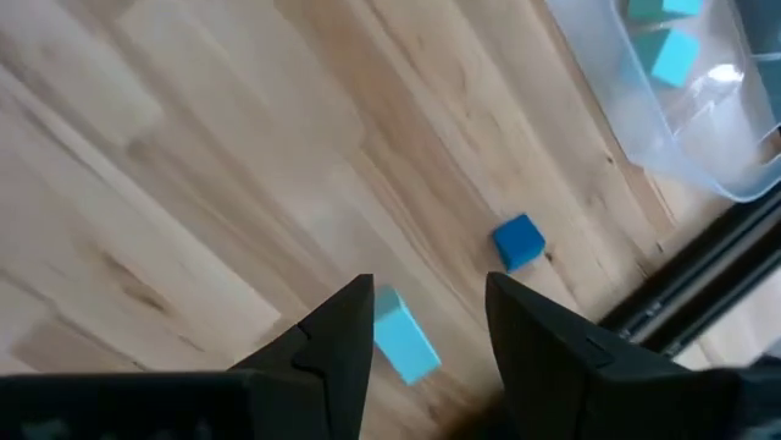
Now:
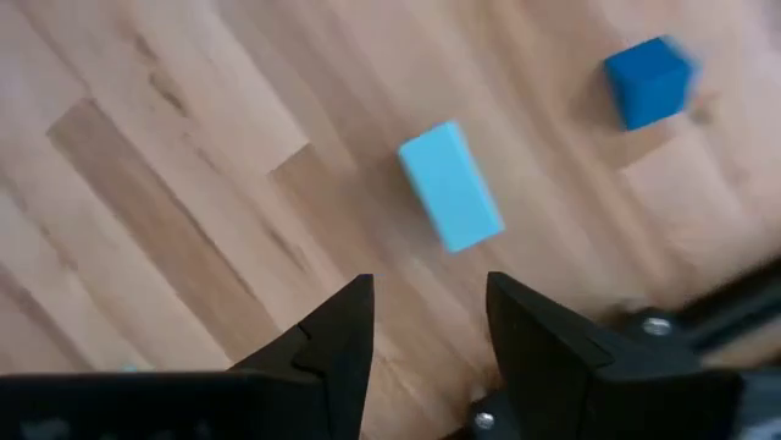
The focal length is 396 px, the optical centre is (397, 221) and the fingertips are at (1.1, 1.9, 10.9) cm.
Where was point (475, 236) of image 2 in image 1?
[421, 370]
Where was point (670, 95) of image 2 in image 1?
[531, 247]
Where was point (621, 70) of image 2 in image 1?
[501, 236]
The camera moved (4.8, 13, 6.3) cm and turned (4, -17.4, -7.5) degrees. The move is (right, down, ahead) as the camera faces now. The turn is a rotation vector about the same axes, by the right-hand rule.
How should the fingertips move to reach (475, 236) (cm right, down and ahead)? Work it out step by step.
In image 1: (421, 370)
Lens distortion: small
With the camera's turn undone = (421, 370) rotated by (-4, 17.4, 7.5) degrees = (526, 423)
Disparity in y = 423 − 236 = 187 px
Pixels from centre = 423 − 221 = 202 px
Depth = (focal length × move down − pixels from centre × move ahead) / disparity = (396 × 13 − 202 × 6.3) / 187 = (5148 − 1272.6) / 187 = 3875.4 / 187 = 20.7 cm
Right of the camera = (x − centre x) × depth / focal length = (475 − 397) × 20.7 / 396 = 4.1 cm
Down from the camera = (y − centre y) × depth / focal length = (236 − 221) × 20.7 / 396 = 0.8 cm
From the fingertips = (right, down, depth) − fingertips = (4.1, 0.8, 20.7) − (1.1, 1.9, 10.9) = (3.0, -1.1, 9.8) cm
Between the fingers? no
